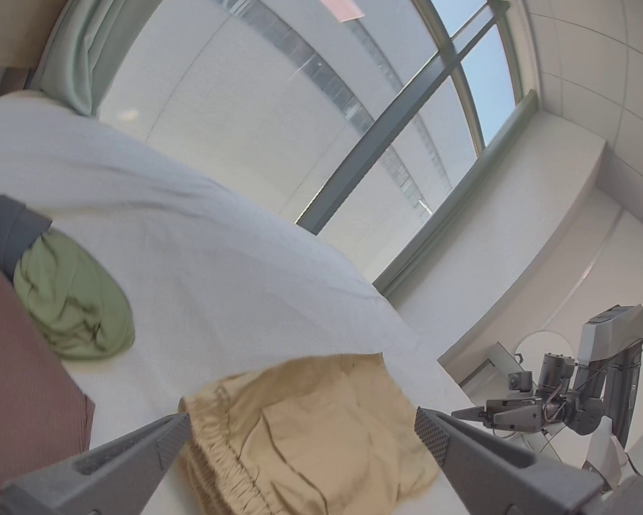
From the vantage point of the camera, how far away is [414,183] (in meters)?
1.867

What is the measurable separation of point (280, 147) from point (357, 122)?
518mm

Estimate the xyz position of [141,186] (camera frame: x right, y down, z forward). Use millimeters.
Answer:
(-388, -170, 443)

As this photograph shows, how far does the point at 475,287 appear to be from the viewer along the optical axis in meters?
1.825

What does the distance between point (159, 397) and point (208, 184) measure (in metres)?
0.856

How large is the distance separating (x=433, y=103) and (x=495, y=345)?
2.047 metres

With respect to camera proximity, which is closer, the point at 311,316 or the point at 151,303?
the point at 151,303

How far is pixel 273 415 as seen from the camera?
190 mm

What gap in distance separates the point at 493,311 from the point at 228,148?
2.325m

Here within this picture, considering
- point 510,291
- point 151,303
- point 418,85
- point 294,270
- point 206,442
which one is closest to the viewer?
point 206,442

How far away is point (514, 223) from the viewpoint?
5.761 ft

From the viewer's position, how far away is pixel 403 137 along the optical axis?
61.43 inches

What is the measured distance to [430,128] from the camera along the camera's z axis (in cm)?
164.2

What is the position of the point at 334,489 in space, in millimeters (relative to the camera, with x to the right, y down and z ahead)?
(15, 191, 145)

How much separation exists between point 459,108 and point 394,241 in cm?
125.4

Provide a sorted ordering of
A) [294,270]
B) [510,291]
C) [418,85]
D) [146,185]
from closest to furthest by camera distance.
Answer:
1. [146,185]
2. [294,270]
3. [418,85]
4. [510,291]

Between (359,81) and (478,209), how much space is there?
145.9 cm

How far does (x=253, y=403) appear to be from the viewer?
169 millimetres

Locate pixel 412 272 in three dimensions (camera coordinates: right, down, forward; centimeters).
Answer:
(83.4, 11.8, 214.5)

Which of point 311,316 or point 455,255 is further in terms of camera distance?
point 455,255

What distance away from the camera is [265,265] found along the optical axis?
563 millimetres

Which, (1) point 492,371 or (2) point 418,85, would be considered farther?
(1) point 492,371

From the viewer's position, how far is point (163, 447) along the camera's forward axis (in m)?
0.054
